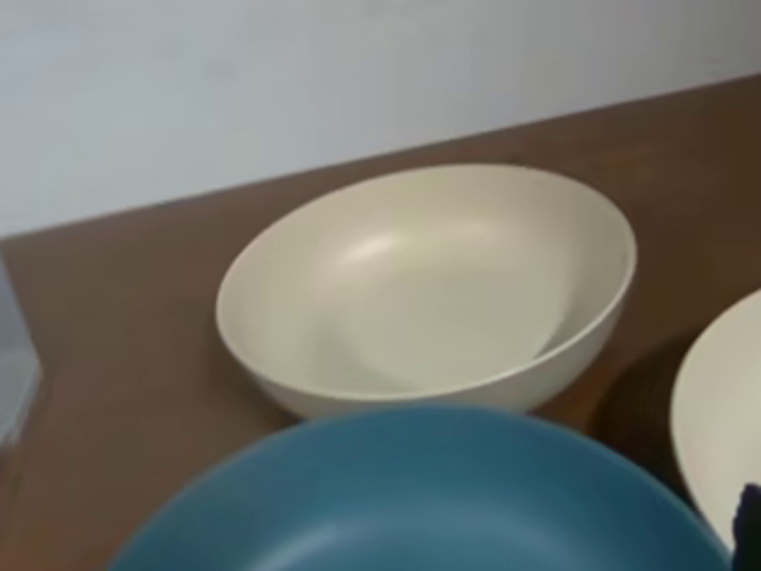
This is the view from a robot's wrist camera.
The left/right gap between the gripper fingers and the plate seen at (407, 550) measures 28 mm to the right.
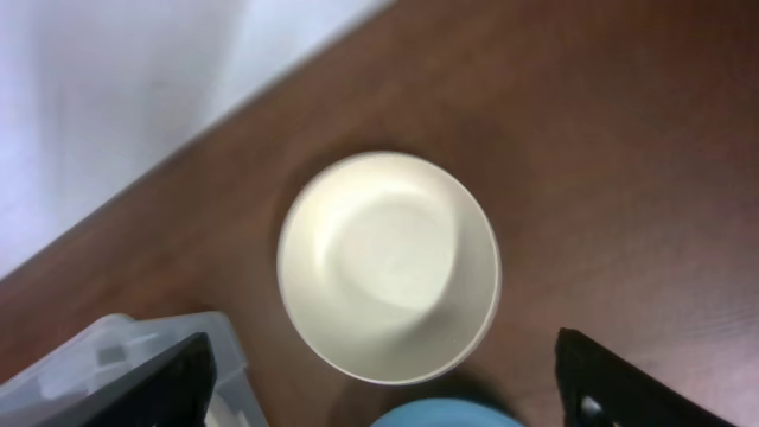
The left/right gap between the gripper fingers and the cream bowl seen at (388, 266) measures 10 mm to the right.
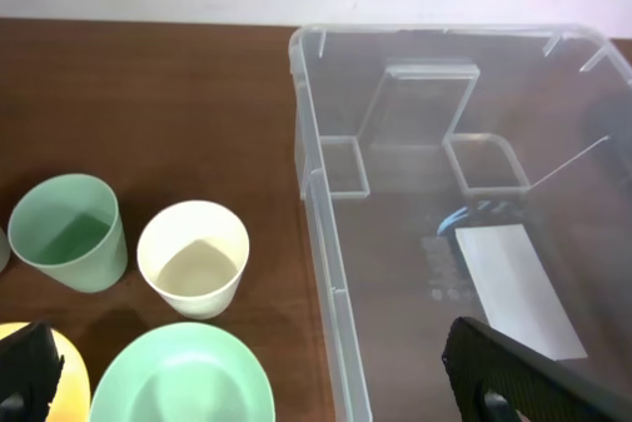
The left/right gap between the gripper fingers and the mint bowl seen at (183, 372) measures 56 mm to the left.
